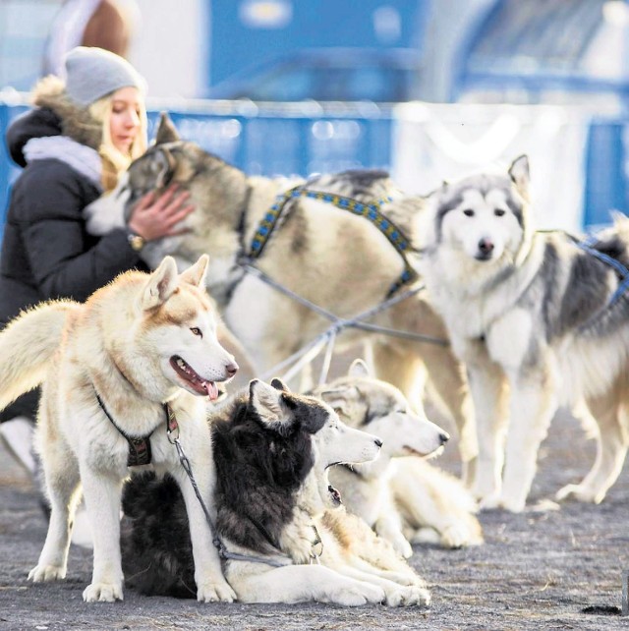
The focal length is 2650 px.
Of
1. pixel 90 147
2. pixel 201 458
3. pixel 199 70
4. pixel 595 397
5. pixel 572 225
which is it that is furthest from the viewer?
pixel 199 70

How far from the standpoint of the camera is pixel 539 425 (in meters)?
12.4

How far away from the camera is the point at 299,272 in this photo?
42.2 ft

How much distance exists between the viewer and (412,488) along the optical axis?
1088 cm

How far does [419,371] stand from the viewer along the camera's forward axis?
13422mm

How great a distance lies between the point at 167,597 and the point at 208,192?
14.4 ft

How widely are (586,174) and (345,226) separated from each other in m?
12.7

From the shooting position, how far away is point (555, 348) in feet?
40.6

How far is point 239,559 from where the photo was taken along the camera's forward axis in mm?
8125

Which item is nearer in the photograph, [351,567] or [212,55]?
[351,567]

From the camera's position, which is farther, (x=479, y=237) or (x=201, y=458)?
(x=479, y=237)

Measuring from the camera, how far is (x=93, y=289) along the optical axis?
10.4 m

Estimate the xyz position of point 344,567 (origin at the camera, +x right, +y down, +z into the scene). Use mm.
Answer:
(96, 807, 8484)

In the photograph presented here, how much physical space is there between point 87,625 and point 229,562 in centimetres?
92

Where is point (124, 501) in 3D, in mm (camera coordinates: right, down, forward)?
(-624, 611, 8695)

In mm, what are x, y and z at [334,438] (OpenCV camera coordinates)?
(64, 392, 8430)

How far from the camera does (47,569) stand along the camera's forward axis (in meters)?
8.80

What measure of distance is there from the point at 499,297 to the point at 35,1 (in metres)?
30.4

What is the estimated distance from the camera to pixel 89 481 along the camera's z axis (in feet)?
26.5

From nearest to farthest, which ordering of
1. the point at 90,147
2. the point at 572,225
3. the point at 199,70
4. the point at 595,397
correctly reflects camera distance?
1. the point at 90,147
2. the point at 595,397
3. the point at 572,225
4. the point at 199,70

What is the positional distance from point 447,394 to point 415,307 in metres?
0.48

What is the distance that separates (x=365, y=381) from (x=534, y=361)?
2.08 meters
